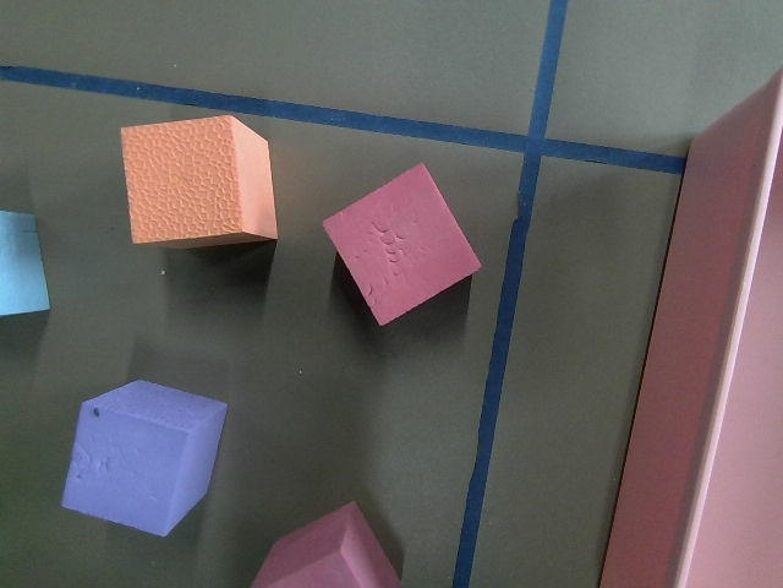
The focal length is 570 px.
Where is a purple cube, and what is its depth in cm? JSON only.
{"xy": [144, 446], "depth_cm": 30.0}
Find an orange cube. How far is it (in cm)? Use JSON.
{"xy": [197, 174], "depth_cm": 28.9}
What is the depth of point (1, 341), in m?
0.366
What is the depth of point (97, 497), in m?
0.302
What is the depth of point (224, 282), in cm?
35.3
